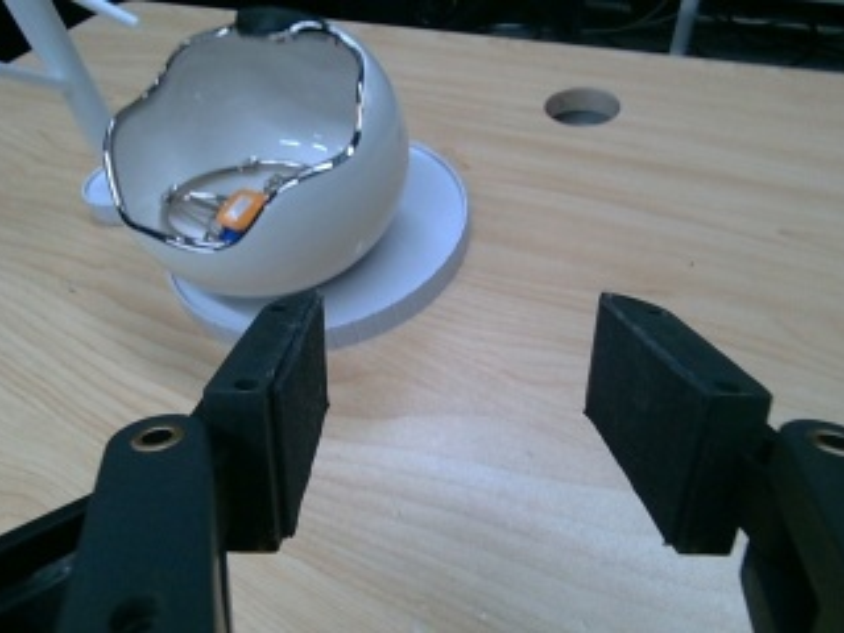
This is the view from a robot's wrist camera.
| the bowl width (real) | 123 mm |
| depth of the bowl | 316 mm |
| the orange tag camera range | 286 mm |
